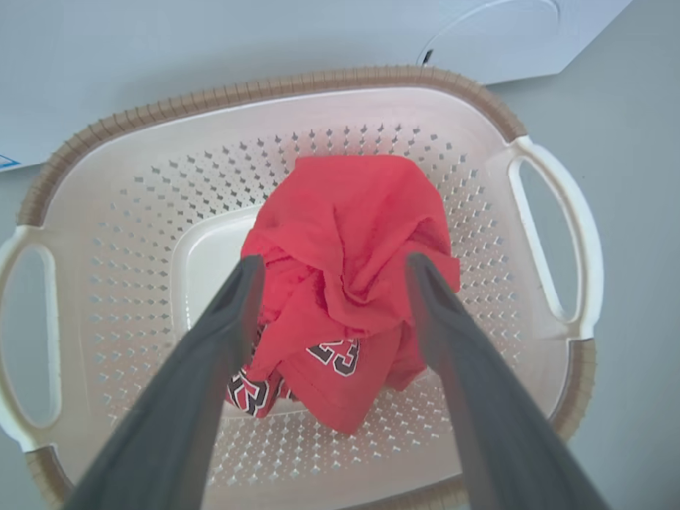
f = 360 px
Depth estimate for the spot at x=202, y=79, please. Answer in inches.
The distance between the lens and the spot at x=202, y=79 is 10.4 in.

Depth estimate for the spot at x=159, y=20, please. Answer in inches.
The distance between the lens and the spot at x=159, y=20 is 8.1 in.

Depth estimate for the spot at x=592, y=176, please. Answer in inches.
The distance between the lens and the spot at x=592, y=176 is 14.9 in.

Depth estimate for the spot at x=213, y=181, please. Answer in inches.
The distance between the lens and the spot at x=213, y=181 is 11.6 in.

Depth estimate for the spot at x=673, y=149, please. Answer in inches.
The distance between the lens and the spot at x=673, y=149 is 15.0 in.

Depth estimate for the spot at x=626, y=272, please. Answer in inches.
The distance between the lens and the spot at x=626, y=272 is 14.2 in.

